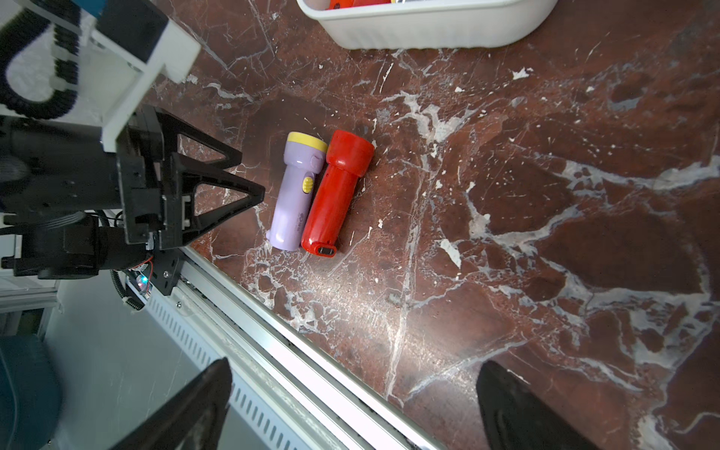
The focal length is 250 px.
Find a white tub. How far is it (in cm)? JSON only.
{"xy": [426, 24], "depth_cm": 21.6}
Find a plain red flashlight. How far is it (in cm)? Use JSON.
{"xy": [351, 152], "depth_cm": 24.4}
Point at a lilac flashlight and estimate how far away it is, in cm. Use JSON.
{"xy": [306, 149], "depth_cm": 26.6}
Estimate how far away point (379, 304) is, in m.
0.26
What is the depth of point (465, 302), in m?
0.23
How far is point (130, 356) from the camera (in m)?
0.44
